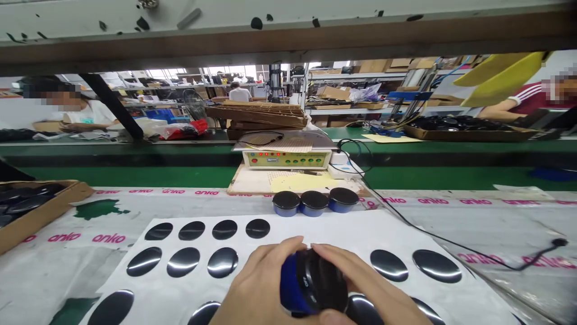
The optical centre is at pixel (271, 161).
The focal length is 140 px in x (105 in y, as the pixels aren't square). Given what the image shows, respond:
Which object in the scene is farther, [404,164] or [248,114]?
[404,164]

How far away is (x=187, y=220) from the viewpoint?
1.032 ft

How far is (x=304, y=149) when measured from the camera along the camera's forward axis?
39.0 cm

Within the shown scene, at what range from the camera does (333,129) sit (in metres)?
2.292

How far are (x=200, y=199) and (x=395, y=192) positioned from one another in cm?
52.4

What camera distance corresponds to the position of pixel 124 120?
2.280 feet

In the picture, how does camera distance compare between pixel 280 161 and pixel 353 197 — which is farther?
pixel 280 161

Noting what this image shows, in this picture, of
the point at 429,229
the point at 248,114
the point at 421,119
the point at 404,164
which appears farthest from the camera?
the point at 404,164

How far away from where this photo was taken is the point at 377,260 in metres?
0.234

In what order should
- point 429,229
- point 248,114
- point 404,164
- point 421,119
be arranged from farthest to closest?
1. point 404,164
2. point 421,119
3. point 248,114
4. point 429,229

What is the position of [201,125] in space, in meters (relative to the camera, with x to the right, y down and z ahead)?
(-0.449, -0.305, 0.906)

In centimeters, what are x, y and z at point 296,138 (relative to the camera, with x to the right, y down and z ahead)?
(8.4, -10.3, 47.7)

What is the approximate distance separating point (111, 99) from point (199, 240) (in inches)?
34.92

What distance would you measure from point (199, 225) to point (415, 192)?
553mm

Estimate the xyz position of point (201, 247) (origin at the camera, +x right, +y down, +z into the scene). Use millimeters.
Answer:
(-128, 210, 259)

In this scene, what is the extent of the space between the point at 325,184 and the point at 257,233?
23.7 cm

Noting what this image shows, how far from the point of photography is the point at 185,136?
843 millimetres

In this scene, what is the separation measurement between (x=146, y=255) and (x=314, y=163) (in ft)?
1.491

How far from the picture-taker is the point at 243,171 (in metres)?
0.459

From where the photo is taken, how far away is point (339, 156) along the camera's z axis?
1.365 ft

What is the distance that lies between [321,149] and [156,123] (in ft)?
3.514

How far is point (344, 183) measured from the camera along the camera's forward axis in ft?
1.278

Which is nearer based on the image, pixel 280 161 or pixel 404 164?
pixel 280 161
